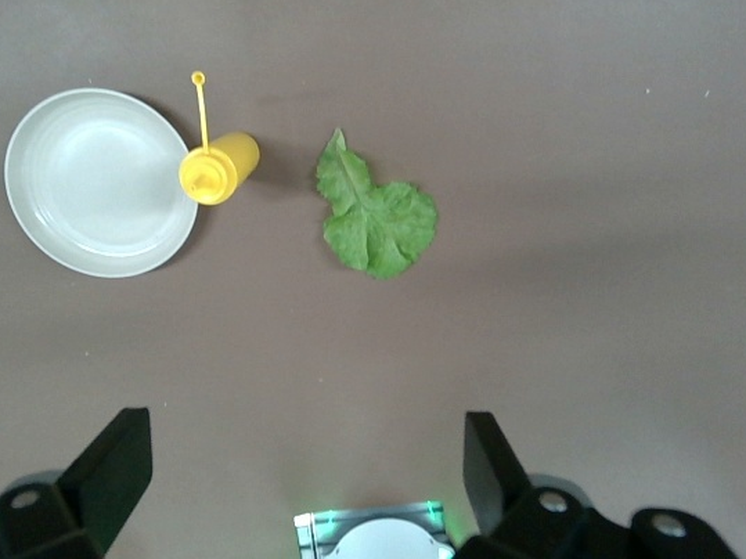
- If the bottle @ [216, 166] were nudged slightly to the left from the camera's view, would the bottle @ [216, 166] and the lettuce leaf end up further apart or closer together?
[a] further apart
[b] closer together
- [a]
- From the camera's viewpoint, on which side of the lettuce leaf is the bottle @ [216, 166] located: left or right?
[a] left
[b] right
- [a]
